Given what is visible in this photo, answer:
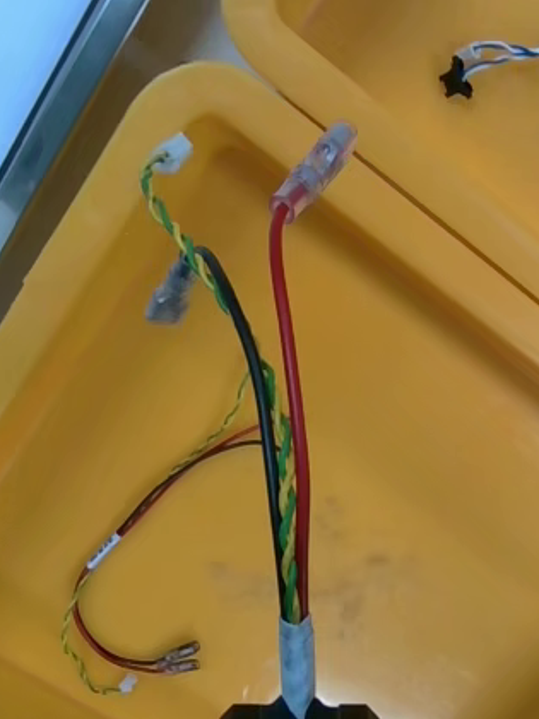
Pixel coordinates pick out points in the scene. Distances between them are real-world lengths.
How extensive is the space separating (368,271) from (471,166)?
2.24 inches

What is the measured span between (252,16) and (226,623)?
25.9 cm

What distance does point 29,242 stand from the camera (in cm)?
28.3

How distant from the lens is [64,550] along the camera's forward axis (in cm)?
31.6

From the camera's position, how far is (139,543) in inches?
12.33

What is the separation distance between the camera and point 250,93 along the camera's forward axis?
7.98 inches

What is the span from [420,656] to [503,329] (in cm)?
18.9

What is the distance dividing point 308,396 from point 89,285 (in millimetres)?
111

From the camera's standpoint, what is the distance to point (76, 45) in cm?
25.3

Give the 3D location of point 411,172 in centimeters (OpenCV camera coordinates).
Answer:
(4.4, -5.7, 20.8)

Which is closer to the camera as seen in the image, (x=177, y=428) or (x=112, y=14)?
(x=112, y=14)

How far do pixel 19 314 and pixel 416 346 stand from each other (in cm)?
15.6

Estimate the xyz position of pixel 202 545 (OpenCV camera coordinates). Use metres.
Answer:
(-0.031, 0.087, 0.312)

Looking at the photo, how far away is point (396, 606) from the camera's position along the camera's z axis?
1.039 ft

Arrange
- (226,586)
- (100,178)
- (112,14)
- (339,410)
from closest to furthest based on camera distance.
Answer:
1. (100,178)
2. (112,14)
3. (339,410)
4. (226,586)

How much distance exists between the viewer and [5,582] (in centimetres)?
32.1

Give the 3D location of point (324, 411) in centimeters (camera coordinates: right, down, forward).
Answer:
(2.4, 2.3, 29.4)

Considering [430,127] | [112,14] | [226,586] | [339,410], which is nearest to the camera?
[112,14]

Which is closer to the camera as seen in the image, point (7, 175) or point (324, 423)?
point (7, 175)

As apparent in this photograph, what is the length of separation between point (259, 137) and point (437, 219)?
6.0cm

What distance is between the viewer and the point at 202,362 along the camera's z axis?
29.0 cm

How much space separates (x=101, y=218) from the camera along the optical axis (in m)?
0.213

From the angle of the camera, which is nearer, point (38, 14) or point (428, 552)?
point (38, 14)
